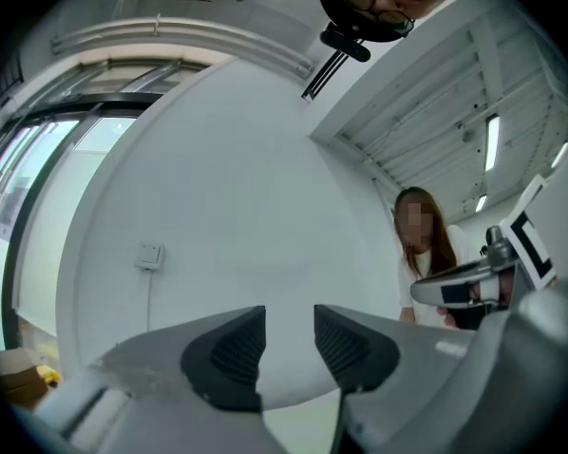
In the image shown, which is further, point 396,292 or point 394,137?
point 394,137

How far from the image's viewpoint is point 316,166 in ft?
3.357

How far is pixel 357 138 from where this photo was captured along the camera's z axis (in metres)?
1.397

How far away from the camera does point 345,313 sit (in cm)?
8.2

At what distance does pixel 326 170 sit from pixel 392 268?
1.051 metres

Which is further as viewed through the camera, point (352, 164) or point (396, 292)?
point (352, 164)

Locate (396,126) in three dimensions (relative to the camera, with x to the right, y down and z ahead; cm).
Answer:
(120.8, -110.4, 112.7)

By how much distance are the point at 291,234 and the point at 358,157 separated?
1359 millimetres

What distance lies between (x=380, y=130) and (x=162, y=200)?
78.34 inches

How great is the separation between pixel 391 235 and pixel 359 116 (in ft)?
4.263

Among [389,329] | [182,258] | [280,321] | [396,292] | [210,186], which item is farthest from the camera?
[396,292]

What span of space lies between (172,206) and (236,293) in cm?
39.8

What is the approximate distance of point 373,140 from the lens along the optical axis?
4.533 ft

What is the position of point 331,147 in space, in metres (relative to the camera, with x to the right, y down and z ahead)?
(0.476, -0.816, 1.322)

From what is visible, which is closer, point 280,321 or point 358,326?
point 358,326

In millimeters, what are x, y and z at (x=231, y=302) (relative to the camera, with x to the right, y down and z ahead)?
(-180, 256, 434)

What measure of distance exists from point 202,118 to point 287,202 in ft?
2.417

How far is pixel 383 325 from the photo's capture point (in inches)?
2.33

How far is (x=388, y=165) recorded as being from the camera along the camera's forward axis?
1705 millimetres

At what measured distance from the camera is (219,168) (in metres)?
0.615

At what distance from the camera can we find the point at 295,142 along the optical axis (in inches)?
40.37

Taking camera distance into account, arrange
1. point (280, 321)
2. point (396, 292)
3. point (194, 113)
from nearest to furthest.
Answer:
point (280, 321), point (194, 113), point (396, 292)

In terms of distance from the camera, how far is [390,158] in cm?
157.3
